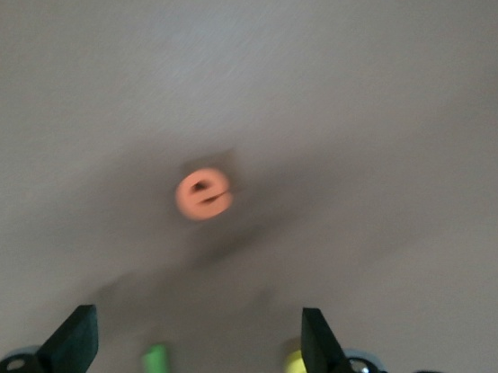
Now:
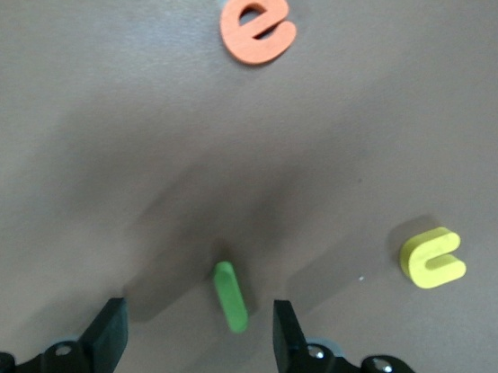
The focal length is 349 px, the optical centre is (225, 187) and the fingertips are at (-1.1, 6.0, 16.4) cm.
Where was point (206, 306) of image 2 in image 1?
out of view
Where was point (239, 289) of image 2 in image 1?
[167, 367]
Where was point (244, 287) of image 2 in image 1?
[171, 366]
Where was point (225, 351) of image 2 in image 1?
out of view
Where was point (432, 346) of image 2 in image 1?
out of view
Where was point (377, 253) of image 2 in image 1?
[269, 358]
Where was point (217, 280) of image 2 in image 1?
[151, 357]
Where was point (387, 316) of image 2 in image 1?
out of view
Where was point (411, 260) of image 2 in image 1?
[288, 369]
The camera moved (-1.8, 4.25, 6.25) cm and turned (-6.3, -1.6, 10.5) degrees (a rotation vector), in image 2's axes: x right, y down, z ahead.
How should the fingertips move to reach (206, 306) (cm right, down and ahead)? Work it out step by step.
Same point in image 1: out of view, so can't triangulate
Depth ≈ 15.8 cm
Right of the camera = (x - centre x) · depth / focal length = (206 - 225) · 15.8 / 349 = -0.9 cm
Down from the camera = (y - centre y) · depth / focal length = (306 - 187) · 15.8 / 349 = 5.4 cm
Offset = (right, down, depth) - fingertips = (-0.9, 5.4, 15.8) - (-1.1, 6.0, 16.4) = (0.2, -0.6, -0.6) cm
Would closing now pinch that exact spot? yes
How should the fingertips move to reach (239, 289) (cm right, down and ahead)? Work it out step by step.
Same point in image 1: (167, 367)
Lens distortion: small
Corrected for the turn = (167, 367) rotated by (6.3, 1.6, -10.5) degrees = (208, 327)
Disparity in y = 327 - 289 = 38 px
Pixels from centre = 327 - 187 = 140 px
Depth = (focal length · move down - pixels from centre · move ahead) / disparity = (349 · 4.25 - 140 · 6.25) / 38 = (1483.25 - 875) / 38 = 608.25 / 38 = 16.0 cm
Right of the camera = (x - centre x) · depth / focal length = (239 - 225) · 16.0 / 349 = 0.6 cm
Down from the camera = (y - centre y) · depth / focal length = (289 - 187) · 16.0 / 349 = 4.7 cm
Offset = (right, down, depth) - fingertips = (0.6, 4.7, 16.0) - (-1.1, 6.0, 16.4) = (1.7, -1.3, -0.4) cm
Would closing now pinch that exact spot? maybe
